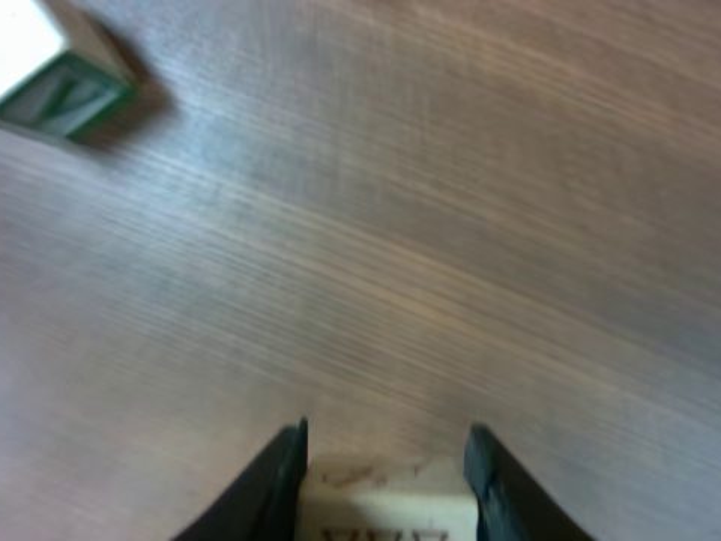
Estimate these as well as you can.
Depth comparison between the point at (711, 311) and the point at (47, 353): which is farther?

The point at (47, 353)

Depth comparison between the point at (406, 498) and the point at (610, 353): which is farther?

The point at (610, 353)

Does the gap between the lens and the point at (30, 335) exceed 10 centimeters? Reply YES or NO.

YES

